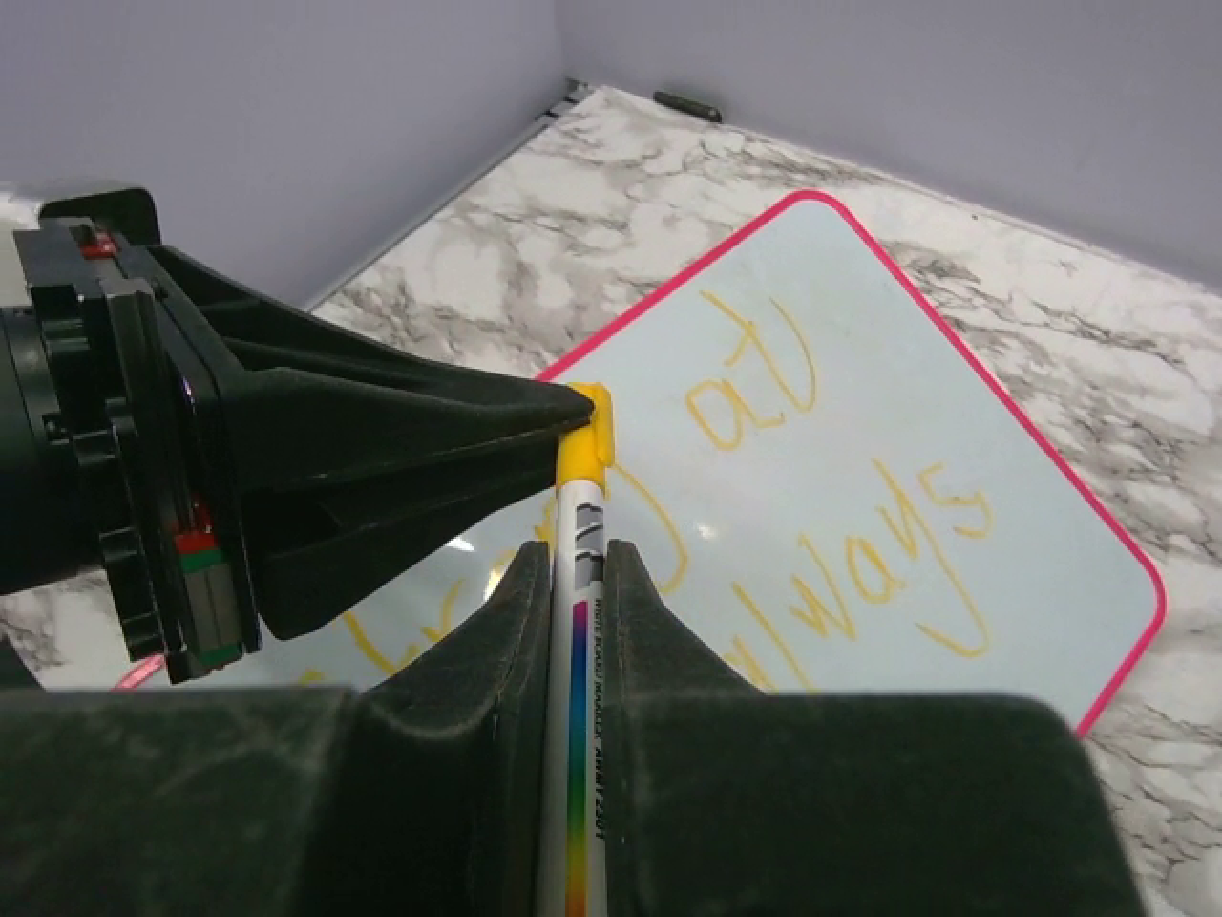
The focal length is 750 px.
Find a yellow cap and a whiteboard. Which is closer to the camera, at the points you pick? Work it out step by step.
Yellow cap: pixel (587, 449), depth ~ 16.8 cm
Whiteboard: pixel (837, 497), depth ~ 36.0 cm
Depths: 16.8 < 36.0
Closer: yellow cap
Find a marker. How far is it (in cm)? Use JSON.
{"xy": [569, 889], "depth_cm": 9.1}
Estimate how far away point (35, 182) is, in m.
0.49
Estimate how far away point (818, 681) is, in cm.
33.2
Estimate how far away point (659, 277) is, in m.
0.61
